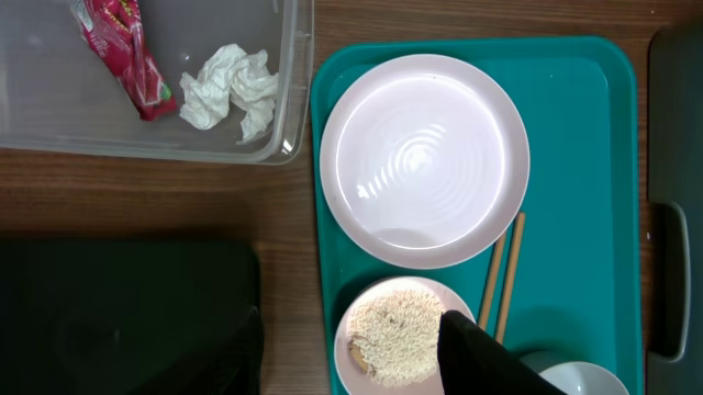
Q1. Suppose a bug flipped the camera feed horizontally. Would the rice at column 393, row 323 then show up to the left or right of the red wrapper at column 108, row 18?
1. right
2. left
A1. 2

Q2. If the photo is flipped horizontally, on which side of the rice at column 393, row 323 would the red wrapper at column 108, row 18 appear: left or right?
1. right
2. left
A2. 1

